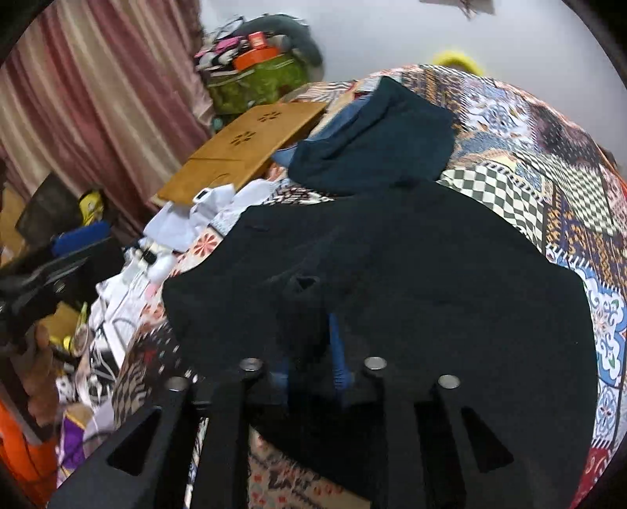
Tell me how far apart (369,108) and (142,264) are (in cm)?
70.4

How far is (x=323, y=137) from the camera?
41.2 cm

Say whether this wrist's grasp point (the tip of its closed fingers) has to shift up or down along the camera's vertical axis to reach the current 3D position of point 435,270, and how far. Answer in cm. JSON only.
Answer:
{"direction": "up", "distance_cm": 2.9}

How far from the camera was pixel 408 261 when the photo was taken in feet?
0.525

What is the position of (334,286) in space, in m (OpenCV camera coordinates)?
(0.019, 0.018, 0.159)

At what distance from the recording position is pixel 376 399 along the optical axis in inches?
2.54

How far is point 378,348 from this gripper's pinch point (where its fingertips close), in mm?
41

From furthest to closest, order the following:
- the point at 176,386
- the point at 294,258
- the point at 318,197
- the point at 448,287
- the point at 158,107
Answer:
the point at 158,107
the point at 318,197
the point at 294,258
the point at 448,287
the point at 176,386

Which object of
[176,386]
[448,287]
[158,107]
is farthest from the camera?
[158,107]

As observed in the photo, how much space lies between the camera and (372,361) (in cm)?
7.8

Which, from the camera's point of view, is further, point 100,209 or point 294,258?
point 100,209

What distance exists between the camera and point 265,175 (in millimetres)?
556

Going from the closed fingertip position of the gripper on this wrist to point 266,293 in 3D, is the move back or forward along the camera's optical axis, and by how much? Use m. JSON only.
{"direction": "forward", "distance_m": 0.054}

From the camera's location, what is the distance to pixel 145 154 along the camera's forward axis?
1.114 metres

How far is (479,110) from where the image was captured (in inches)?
15.28

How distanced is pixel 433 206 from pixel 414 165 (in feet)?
0.578

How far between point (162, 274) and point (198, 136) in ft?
4.402

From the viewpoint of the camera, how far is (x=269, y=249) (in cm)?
23.8

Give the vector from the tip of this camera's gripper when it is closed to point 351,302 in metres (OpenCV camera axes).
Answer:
(0.027, -0.009, 0.018)

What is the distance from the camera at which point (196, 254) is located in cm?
34.2

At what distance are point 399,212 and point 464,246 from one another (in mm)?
65

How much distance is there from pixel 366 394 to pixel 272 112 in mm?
840

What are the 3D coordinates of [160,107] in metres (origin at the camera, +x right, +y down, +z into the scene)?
(-0.899, -0.943, 1.077)

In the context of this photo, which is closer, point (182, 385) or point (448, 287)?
point (182, 385)

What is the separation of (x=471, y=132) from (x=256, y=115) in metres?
0.674

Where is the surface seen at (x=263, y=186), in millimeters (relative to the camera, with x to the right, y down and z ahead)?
(-68, -118, 375)

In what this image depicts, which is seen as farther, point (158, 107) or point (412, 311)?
point (158, 107)
